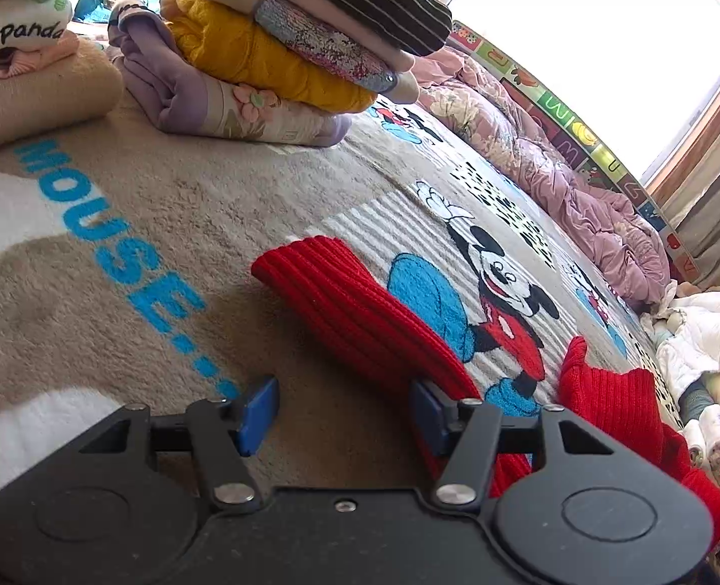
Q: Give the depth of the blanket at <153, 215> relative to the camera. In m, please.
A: 0.17 meters.
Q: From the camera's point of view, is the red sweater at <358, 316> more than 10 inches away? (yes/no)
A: No.
